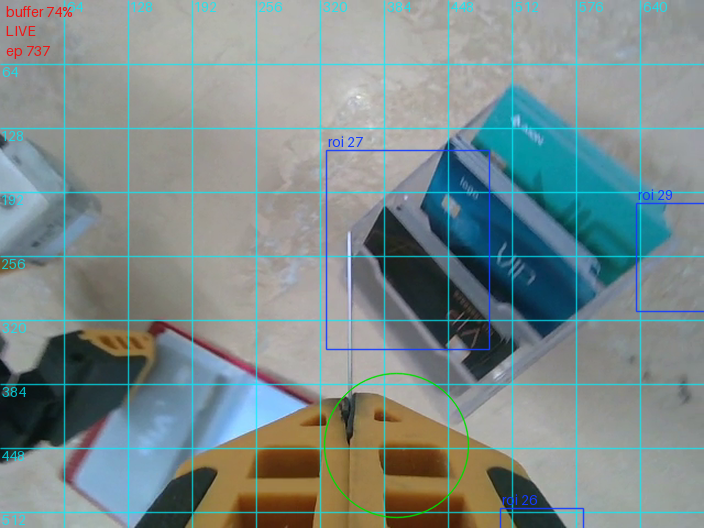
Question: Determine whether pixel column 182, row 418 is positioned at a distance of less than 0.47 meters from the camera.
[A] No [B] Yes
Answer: [B] Yes

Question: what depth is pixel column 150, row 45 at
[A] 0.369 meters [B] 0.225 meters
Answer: [A] 0.369 meters

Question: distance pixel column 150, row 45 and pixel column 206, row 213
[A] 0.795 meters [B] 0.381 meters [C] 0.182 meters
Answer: [C] 0.182 meters

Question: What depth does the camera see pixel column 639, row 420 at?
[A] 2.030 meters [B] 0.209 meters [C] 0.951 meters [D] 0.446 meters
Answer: [B] 0.209 meters

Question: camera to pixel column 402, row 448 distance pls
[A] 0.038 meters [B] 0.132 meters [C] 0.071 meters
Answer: [C] 0.071 meters

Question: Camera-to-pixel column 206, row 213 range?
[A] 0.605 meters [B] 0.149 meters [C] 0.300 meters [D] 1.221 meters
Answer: [C] 0.300 meters

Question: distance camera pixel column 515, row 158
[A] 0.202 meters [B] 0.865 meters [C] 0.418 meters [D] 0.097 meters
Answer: [A] 0.202 meters

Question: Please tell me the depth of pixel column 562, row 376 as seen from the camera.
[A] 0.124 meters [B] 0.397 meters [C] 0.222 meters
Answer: [C] 0.222 meters

